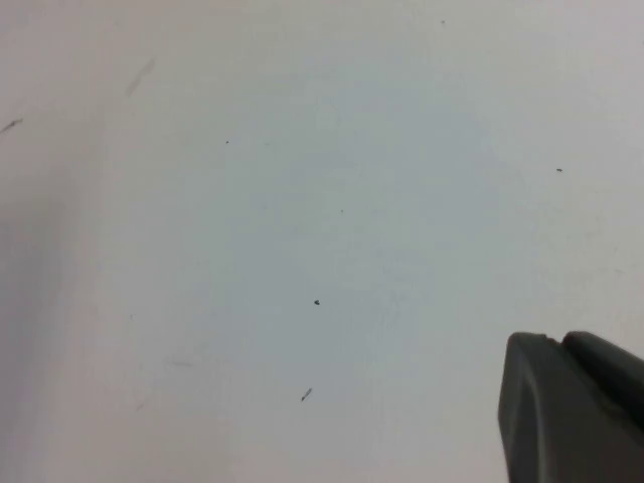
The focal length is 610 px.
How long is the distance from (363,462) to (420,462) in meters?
0.023

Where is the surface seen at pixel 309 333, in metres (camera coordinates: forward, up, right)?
(0.302, -0.043, -0.007)

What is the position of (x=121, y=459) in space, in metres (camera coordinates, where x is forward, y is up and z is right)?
(0.276, -0.095, -0.091)

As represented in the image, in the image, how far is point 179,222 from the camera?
363mm

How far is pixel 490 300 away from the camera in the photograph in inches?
11.71

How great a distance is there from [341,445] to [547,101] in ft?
0.823

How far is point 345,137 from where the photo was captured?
1.277 feet

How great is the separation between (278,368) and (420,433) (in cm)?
7.3

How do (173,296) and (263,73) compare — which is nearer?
(173,296)

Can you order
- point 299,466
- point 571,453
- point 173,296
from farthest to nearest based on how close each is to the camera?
point 173,296
point 299,466
point 571,453

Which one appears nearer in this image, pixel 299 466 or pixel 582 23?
pixel 299 466

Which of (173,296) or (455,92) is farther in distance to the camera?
(455,92)

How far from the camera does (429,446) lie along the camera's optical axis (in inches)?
10.07

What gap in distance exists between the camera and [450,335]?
28.9 centimetres

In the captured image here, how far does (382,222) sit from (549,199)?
91 millimetres

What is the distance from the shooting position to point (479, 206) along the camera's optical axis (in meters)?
0.339

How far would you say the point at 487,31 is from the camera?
1.432ft

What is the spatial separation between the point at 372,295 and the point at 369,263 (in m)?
0.021

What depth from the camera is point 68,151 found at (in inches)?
16.48

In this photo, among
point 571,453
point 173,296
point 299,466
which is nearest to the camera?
point 571,453

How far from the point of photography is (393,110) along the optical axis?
400 millimetres

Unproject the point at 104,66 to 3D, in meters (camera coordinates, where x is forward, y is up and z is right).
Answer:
(0.470, 0.138, -0.168)

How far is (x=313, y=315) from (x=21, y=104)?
297mm
